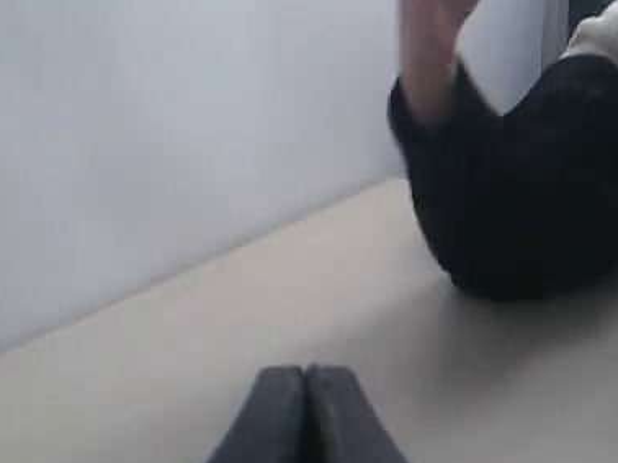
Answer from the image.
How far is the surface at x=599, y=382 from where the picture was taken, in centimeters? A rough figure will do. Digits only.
62
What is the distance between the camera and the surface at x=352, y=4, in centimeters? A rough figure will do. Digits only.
97
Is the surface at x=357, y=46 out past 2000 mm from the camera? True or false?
false
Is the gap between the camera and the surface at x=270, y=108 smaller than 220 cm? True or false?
true
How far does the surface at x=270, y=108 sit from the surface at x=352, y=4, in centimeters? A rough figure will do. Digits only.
18
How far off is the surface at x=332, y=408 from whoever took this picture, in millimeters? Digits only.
101
